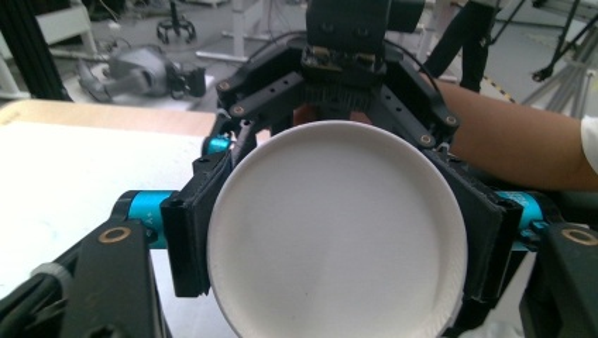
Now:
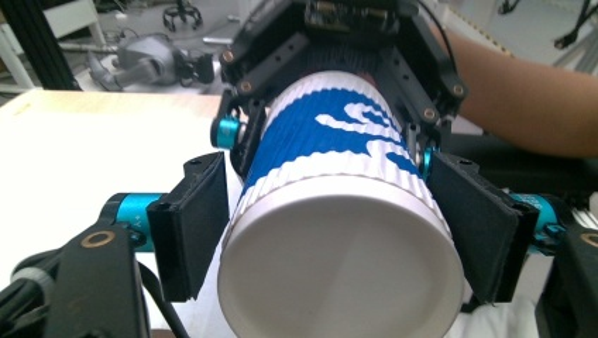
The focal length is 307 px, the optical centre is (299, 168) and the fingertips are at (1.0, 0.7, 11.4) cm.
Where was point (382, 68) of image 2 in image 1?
[375, 102]
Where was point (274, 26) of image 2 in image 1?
[271, 64]
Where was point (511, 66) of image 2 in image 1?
[490, 108]
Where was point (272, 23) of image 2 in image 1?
[269, 62]
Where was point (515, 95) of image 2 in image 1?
[498, 131]
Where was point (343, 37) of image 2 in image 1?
[336, 76]
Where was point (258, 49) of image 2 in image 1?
[254, 83]
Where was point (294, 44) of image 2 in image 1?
[288, 80]
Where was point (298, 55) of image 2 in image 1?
[292, 89]
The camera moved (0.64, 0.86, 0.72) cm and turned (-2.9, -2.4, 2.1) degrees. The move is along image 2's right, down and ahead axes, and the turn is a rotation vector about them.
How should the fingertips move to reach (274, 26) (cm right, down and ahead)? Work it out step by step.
In image 1: (271, 64)
Lens distortion: small
Corrected for the turn = (271, 64) rotated by (2.9, 2.4, -2.1) degrees = (279, 48)
Shift in y = 48 − 26 = 22 px
Pixels from centre = 48 − 168 = -120 px
Depth = (focal length × move down − pixels from centre × move ahead) / shift = (307 × 0.86 − (-120) × 0.72) / 22 = (264.02 − (-86.4)) / 22 = 350.42 / 22 = 15.9 cm
Right of the camera = (x − centre x) × depth / focal length = (274 − 299) × 15.9 / 307 = -1.3 cm
Down from the camera = (y − centre y) × depth / focal length = (26 − 168) × 15.9 / 307 = -7.4 cm
Offset = (right, down, depth) − fingertips = (-1.3, -7.4, 15.9) − (1.0, 0.7, 11.4) = (-2.3, -8.1, 4.5) cm
Between the fingers? no
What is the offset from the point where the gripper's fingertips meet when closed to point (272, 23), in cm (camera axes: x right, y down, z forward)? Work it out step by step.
In image 1: (269, 62)
Lens distortion: small
Corrected for the turn = (269, 62) rotated by (2.9, 2.4, -2.1) degrees = (277, 46)
Shift in y = 46 − 23 = 23 px
Pixels from centre = 46 − 168 = -122 px
Depth = (focal length × move down − pixels from centre × move ahead) / shift = (307 × 0.86 − (-122) × 0.72) / 23 = (264.02 − (-87.84)) / 23 = 351.86 / 23 = 15.3 cm
Right of the camera = (x − centre x) × depth / focal length = (272 − 299) × 15.3 / 307 = -1.3 cm
Down from the camera = (y − centre y) × depth / focal length = (23 − 168) × 15.3 / 307 = -7.2 cm
Offset = (right, down, depth) − fingertips = (-1.3, -7.2, 15.3) − (1.0, 0.7, 11.4) = (-2.3, -7.9, 3.9) cm
Between the fingers? no
